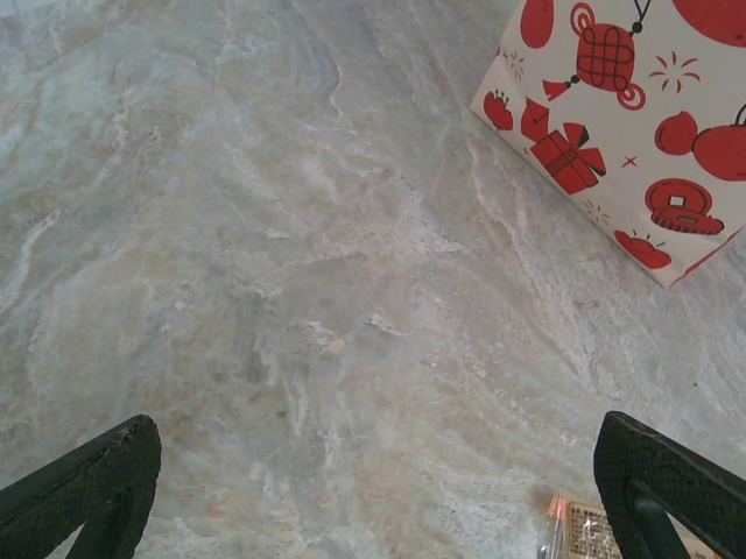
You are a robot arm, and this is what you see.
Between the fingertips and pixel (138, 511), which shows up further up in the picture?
the fingertips

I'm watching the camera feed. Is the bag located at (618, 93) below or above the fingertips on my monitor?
above

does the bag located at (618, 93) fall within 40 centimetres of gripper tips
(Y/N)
Y

